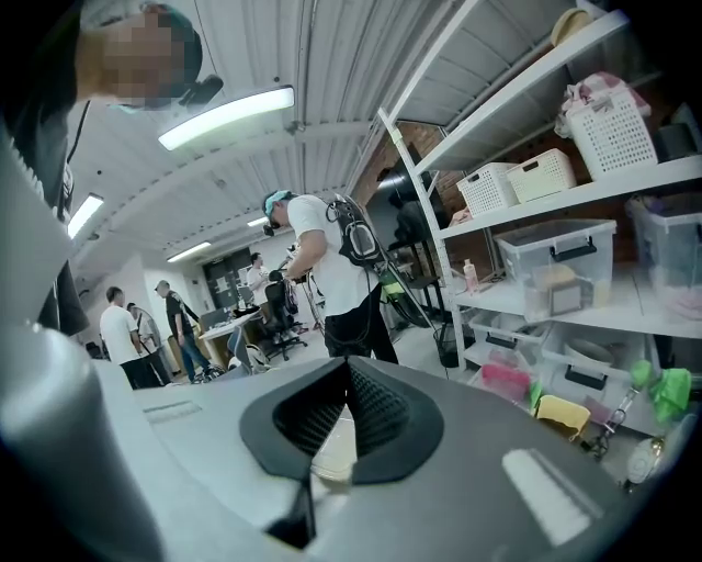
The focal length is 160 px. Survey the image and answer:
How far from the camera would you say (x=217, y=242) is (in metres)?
3.429

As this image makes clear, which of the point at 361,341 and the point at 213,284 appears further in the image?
the point at 213,284

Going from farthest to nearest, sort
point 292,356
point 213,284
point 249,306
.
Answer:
1. point 213,284
2. point 249,306
3. point 292,356

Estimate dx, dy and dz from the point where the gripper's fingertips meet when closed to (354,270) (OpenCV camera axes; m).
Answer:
(0.033, -0.082, 0.638)

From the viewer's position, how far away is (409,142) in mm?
1413

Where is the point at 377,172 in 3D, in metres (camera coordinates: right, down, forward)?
(0.414, -1.496, 2.138)

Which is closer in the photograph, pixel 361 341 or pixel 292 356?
pixel 361 341

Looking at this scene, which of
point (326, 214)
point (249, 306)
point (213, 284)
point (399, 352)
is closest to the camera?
point (326, 214)

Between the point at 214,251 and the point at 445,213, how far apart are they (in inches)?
196.23

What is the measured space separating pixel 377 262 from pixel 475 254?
111.5 cm

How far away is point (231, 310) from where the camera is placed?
246.9 centimetres

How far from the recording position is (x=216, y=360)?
6.012ft

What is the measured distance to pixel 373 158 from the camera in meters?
2.097

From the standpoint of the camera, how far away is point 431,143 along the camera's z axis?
1188 mm

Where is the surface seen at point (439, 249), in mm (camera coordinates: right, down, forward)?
(538, -163, 911)

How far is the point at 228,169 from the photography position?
1.743 meters

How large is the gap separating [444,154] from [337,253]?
744mm

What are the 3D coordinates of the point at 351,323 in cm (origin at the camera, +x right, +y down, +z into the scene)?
(1.2, 21.4, 75.2)

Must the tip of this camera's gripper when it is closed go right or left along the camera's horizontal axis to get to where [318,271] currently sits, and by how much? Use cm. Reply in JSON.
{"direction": "left", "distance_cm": 13.5}

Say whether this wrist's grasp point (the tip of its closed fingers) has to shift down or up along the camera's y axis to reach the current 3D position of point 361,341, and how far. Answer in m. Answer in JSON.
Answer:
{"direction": "down", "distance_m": 0.260}

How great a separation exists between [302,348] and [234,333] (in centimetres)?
120.2

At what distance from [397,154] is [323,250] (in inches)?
69.89

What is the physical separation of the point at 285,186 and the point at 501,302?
11.051ft

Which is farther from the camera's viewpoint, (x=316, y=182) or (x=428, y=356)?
(x=316, y=182)

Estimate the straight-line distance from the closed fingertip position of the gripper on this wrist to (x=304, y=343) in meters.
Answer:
2.463

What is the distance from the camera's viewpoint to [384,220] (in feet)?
5.698

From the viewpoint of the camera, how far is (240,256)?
3.923 meters
